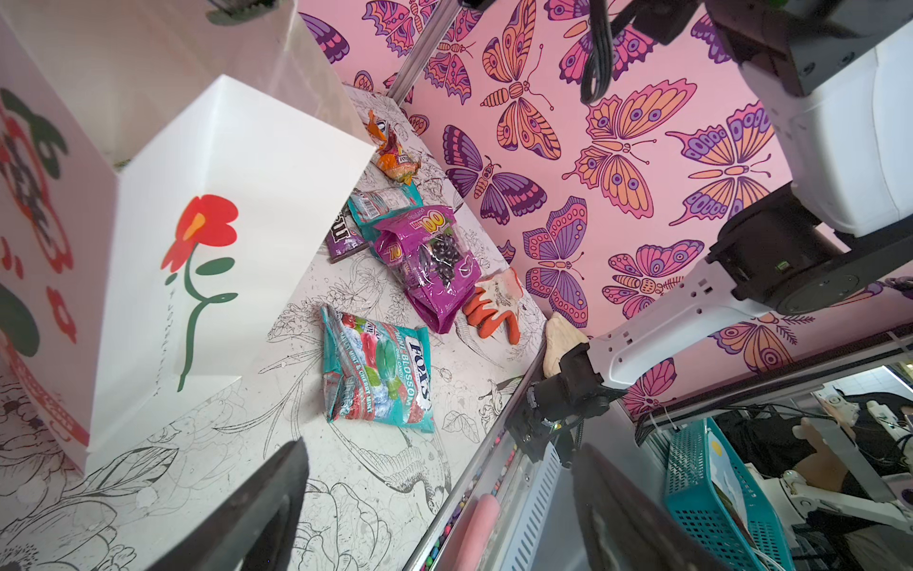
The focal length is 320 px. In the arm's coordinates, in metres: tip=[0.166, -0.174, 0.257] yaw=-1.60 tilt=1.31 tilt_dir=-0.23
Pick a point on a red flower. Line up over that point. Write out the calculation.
Red flower: pixel (207, 215)
Where the gripper would land: (233, 553)
Gap right in the picture ≈ -0.093 m
Gap up in the picture ≈ 0.080 m
Picture right, in the arm's axes = (cos(yaw), sin(yaw)) = (cos(-1.60), sin(-1.60)) = (-0.029, -1.000)
Picture up, in the arm's axes = (-sin(yaw), cos(yaw)) = (1.000, -0.029)
Move = gap right * picture right + gap up * picture up = -0.093 * (-0.029, -1.000) + 0.080 * (1.000, -0.029) = (0.083, 0.091) m
Target = tip + move = (0.166, -0.174) + (0.083, 0.091) = (0.249, -0.083) m
Distance to move = sqrt(0.083^2 + 0.091^2) = 0.123 m
Already lined up (within 0.02 m)? 0.123 >= 0.02, so no
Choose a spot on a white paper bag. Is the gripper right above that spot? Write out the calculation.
White paper bag: pixel (157, 258)
Where the gripper would land: (233, 553)
Gap right in the picture ≈ -0.098 m
Gap up in the picture ≈ 0.054 m
Picture right, in the arm's axes = (cos(yaw), sin(yaw)) = (cos(-1.60), sin(-1.60)) = (-0.029, -1.000)
Picture up, in the arm's axes = (-sin(yaw), cos(yaw)) = (1.000, -0.029)
Move = gap right * picture right + gap up * picture up = -0.098 * (-0.029, -1.000) + 0.054 * (1.000, -0.029) = (0.057, 0.096) m
Target = tip + move = (0.166, -0.174) + (0.057, 0.096) = (0.223, -0.078) m
Distance to move = sqrt(0.057^2 + 0.096^2) = 0.112 m
Lined up (within 0.02 m)? 0.112 >= 0.02, so no
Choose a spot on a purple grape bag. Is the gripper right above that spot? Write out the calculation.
Purple grape bag: pixel (420, 246)
Where the gripper would land: (233, 553)
Gap right in the picture ≈ 0.096 m
Gap up in the picture ≈ 0.330 m
Picture right, in the arm's axes = (cos(yaw), sin(yaw)) = (cos(-1.60), sin(-1.60)) = (-0.029, -1.000)
Picture up, in the arm's axes = (-sin(yaw), cos(yaw)) = (1.000, -0.029)
Move = gap right * picture right + gap up * picture up = 0.096 * (-0.029, -1.000) + 0.330 * (1.000, -0.029) = (0.327, -0.106) m
Target = tip + move = (0.166, -0.174) + (0.327, -0.106) = (0.493, -0.280) m
Distance to move = sqrt(0.327^2 + (-0.106)^2) = 0.344 m
Lined up (within 0.02 m)? 0.344 >= 0.02, so no
